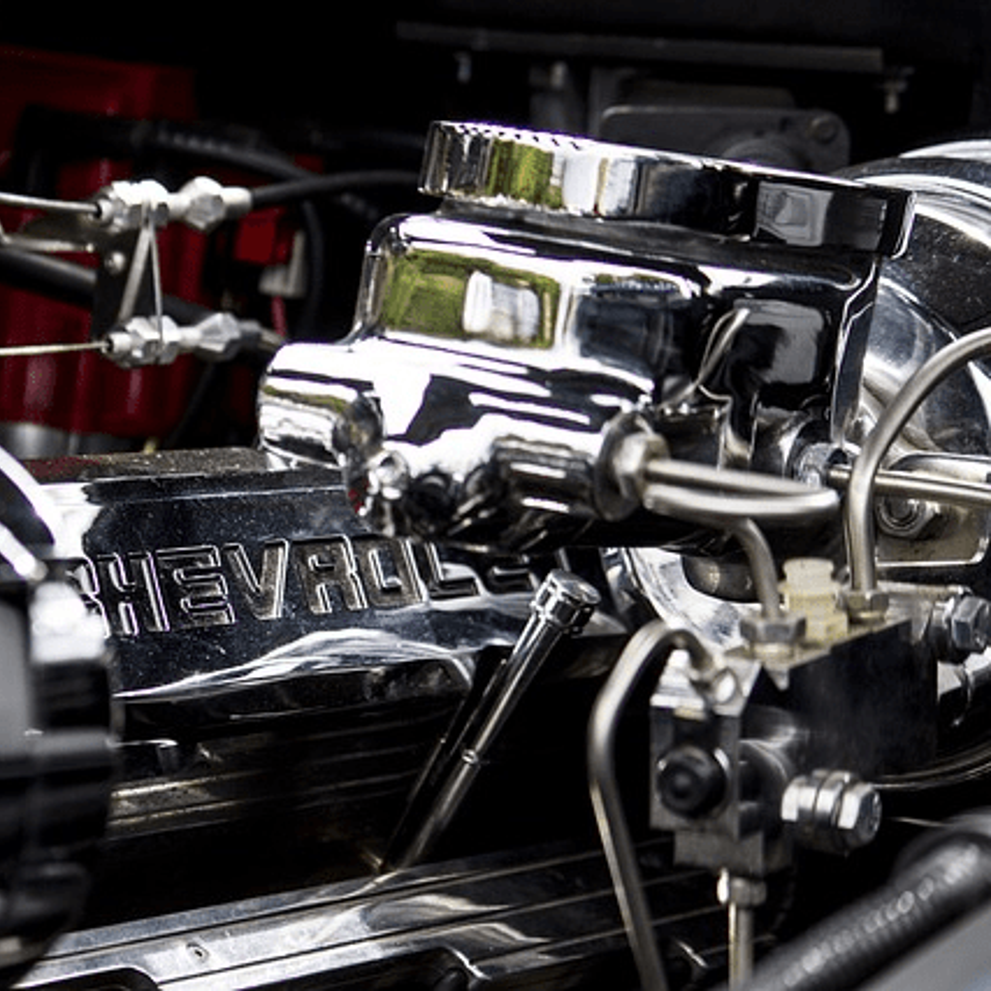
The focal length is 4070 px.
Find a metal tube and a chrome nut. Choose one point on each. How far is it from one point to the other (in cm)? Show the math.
Metal tube: pixel (488, 718), depth ≈ 114.7 cm
Chrome nut: pixel (832, 811), depth ≈ 97.6 cm
Gap in the image plane ≈ 7.3 cm
Depth gap = 114.7 - 97.6 = 17.1 cm
Straight-line distance = √(gap in the image plane² + depth gap²) = √(7.3² + 17.1²) = 18.6 cm
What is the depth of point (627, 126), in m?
1.472
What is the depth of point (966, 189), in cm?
122.9
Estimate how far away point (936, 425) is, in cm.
117.3
